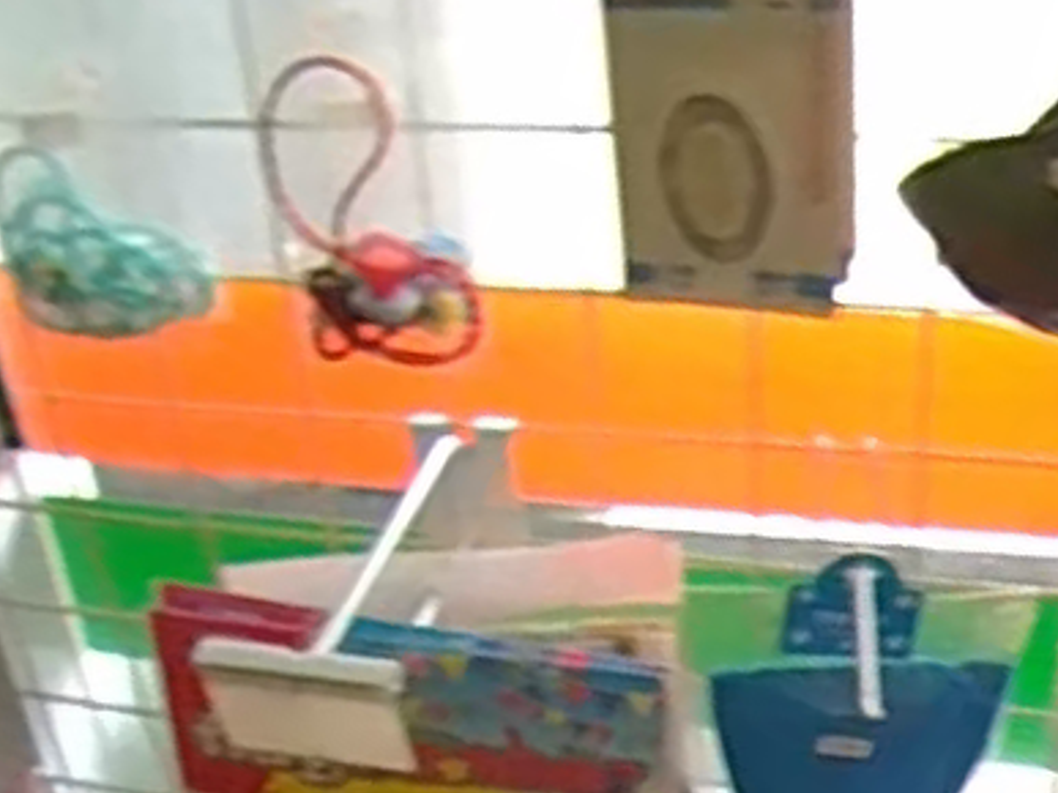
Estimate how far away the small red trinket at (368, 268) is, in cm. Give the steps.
Edge pixels: (316, 53), (410, 367)
Real span ≈ 10.4 cm
Span in the image = √((410 − 316)² + (367 − 53)²) = 328 px
Focal length ≈ 1680 px
Distance = focal length × real span ÷ span in the image = 1680 × 10.4 ÷ 328 = 53.3 cm
